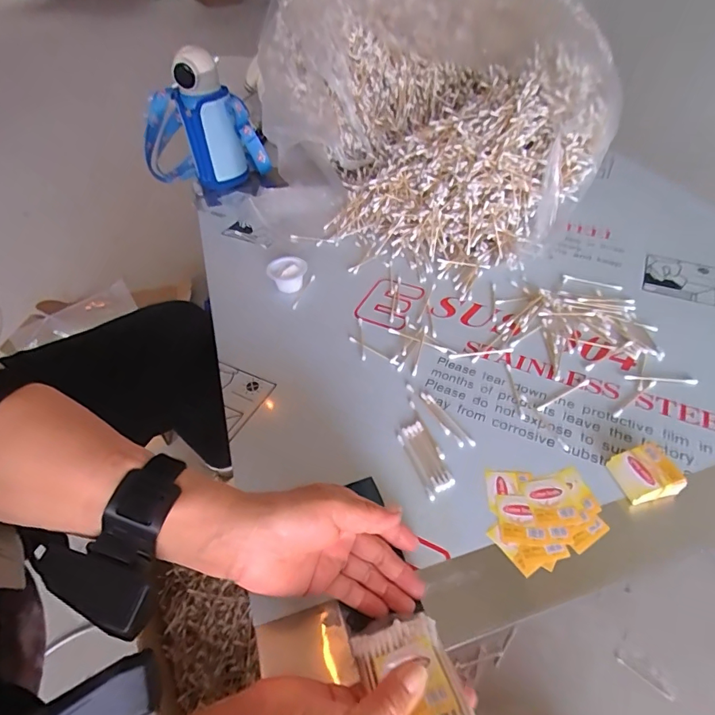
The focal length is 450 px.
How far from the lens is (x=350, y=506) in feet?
0.98

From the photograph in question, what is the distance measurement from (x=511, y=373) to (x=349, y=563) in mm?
274

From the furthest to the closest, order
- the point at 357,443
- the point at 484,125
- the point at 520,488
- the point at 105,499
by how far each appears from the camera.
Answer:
1. the point at 484,125
2. the point at 357,443
3. the point at 520,488
4. the point at 105,499

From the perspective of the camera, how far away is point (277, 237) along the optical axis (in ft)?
2.31

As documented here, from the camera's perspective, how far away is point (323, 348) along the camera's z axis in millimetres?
540

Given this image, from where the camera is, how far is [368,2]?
726 mm

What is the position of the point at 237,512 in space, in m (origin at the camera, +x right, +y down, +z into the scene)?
(-0.076, 0.099, 0.286)

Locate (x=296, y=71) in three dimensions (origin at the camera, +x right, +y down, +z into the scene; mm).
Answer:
(-110, -515, 807)

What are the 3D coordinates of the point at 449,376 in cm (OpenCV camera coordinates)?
(10.2, 2.1, 50.0)

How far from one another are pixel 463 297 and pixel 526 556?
327 millimetres

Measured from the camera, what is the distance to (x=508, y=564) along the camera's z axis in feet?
1.19

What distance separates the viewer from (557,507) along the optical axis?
15.32 inches

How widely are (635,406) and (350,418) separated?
292 mm

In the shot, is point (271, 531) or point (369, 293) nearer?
point (271, 531)

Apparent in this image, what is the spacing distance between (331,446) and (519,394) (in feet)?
0.68

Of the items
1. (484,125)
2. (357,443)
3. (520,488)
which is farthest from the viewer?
(484,125)

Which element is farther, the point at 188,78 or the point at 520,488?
the point at 188,78

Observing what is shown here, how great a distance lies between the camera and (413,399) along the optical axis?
47.7 centimetres

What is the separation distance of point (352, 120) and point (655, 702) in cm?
101.3

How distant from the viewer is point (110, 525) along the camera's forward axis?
0.900 ft

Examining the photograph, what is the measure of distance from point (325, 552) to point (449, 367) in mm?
258

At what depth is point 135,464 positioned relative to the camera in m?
0.29
